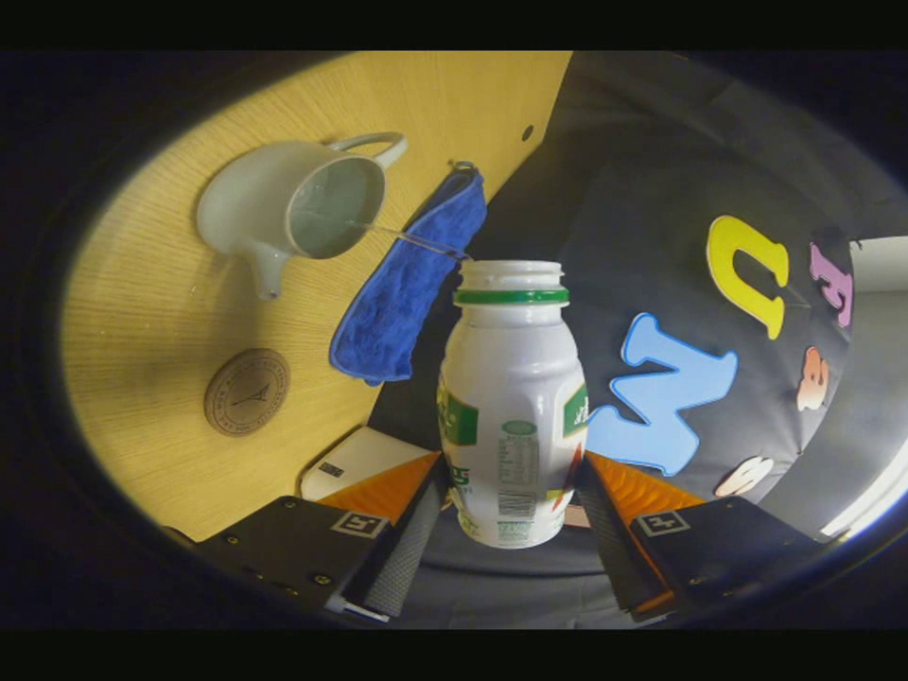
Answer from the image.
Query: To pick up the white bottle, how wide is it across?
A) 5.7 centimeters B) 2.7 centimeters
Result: A)
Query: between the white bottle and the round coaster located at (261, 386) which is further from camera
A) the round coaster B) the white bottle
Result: A)
